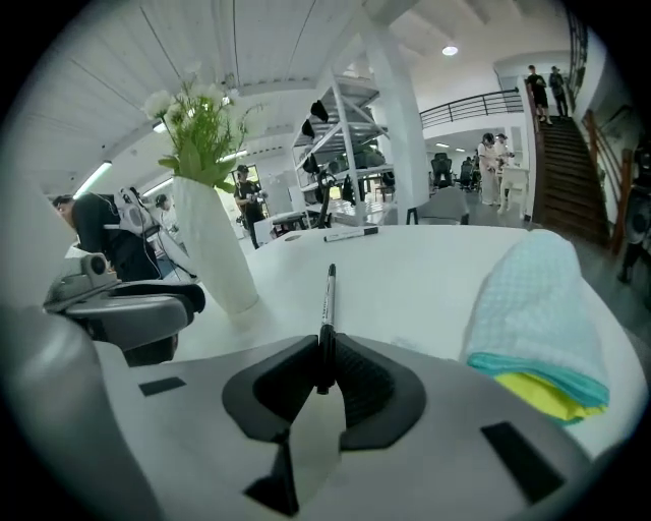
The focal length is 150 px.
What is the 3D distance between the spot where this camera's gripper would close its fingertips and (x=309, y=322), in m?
0.07

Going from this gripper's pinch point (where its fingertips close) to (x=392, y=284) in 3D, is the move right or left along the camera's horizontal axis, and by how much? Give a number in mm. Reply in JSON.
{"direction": "right", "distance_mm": 97}

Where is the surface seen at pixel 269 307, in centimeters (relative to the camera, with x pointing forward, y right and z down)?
(21.1, -8.3, 6.9)

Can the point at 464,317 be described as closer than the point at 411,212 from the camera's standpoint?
Yes

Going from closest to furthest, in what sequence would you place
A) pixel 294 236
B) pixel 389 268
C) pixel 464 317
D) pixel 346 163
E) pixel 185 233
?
pixel 464 317 → pixel 185 233 → pixel 389 268 → pixel 294 236 → pixel 346 163

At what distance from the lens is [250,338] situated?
16.4cm

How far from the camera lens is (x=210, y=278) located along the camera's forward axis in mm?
171

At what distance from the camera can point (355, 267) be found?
0.26 meters

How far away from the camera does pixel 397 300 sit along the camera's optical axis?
0.17 meters

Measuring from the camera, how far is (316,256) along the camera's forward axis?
33.6cm

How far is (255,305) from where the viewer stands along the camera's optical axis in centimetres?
22.1

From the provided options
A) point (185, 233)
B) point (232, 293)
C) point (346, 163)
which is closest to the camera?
point (185, 233)

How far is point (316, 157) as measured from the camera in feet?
6.13

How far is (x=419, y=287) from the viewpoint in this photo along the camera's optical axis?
0.598 ft

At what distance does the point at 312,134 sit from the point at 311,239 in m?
1.82

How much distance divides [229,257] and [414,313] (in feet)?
0.76

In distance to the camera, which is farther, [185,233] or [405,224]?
[405,224]

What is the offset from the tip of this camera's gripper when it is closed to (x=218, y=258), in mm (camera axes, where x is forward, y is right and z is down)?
(62, -128, -55)

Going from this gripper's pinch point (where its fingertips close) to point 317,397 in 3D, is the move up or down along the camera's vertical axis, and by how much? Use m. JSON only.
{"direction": "down", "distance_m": 0.057}

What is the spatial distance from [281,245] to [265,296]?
0.853 feet

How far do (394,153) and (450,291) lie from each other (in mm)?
1510

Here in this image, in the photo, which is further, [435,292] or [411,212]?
[411,212]

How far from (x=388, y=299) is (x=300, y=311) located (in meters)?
0.11

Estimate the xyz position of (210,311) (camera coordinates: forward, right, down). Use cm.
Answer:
(22.5, -20.4, 9.0)

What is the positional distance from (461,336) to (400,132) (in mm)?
1562

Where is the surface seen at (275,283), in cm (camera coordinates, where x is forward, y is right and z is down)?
(27.0, -9.3, 4.2)

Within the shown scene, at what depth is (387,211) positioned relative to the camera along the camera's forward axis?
1.46 m
